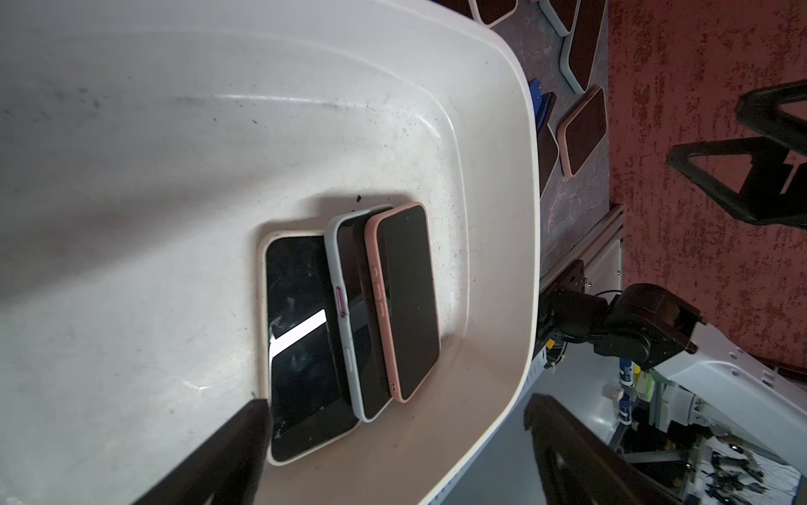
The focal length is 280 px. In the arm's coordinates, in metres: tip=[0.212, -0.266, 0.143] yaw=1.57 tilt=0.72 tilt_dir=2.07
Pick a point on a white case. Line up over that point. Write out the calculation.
White case: pixel (332, 249)
Where the gripper would land: (293, 310)
Offset right in the picture ≈ 0.022 m
Offset up in the picture ≈ 0.037 m
Picture right, in the arm's axes = (cos(yaw), sin(yaw)) = (cos(1.57), sin(1.57)) = (0.001, 1.000)
Picture up, in the arm's axes = (-sin(yaw), cos(yaw)) = (-1.000, 0.001)
Move = offset right · picture right + offset up · picture up = 0.022 · (0.001, 1.000) + 0.037 · (-1.000, 0.001) = (-0.037, 0.022) m
Goal = tip + move = (0.212, -0.266) + (-0.037, 0.022) = (0.175, -0.244) m
Distance to move = √((-0.037)² + 0.022²) = 0.043 m
Lined up before moving (within 0.02 m)? 0.043 ≥ 0.02, so no
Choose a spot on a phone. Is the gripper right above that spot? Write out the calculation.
Phone: pixel (396, 230)
Where the gripper would land: (293, 310)
Offset right in the picture ≈ 0.075 m
Offset up in the picture ≈ 0.046 m
Picture right, in the arm's axes = (cos(yaw), sin(yaw)) = (cos(1.57), sin(1.57)) = (0.001, 1.000)
Picture up, in the arm's axes = (-sin(yaw), cos(yaw)) = (-1.000, 0.001)
Move = offset right · picture right + offset up · picture up = 0.075 · (0.001, 1.000) + 0.046 · (-1.000, 0.001) = (-0.046, 0.075) m
Goal = tip + move = (0.212, -0.266) + (-0.046, 0.075) = (0.166, -0.191) m
Distance to move = √((-0.046)² + 0.075²) = 0.088 m
Lined up (within 0.02 m)? 0.088 ≥ 0.02, so no
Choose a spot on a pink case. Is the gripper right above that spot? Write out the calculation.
Pink case: pixel (371, 228)
Where the gripper would land: (293, 310)
Offset right in the picture ≈ 0.051 m
Offset up in the picture ≈ 0.049 m
Picture right, in the arm's axes = (cos(yaw), sin(yaw)) = (cos(1.57), sin(1.57)) = (0.001, 1.000)
Picture up, in the arm's axes = (-sin(yaw), cos(yaw)) = (-1.000, 0.001)
Move = offset right · picture right + offset up · picture up = 0.051 · (0.001, 1.000) + 0.049 · (-1.000, 0.001) = (-0.049, 0.051) m
Goal = tip + move = (0.212, -0.266) + (-0.049, 0.051) = (0.163, -0.215) m
Distance to move = √((-0.049)² + 0.051²) = 0.071 m
Lined up (within 0.02 m)? 0.071 ≥ 0.02, so no
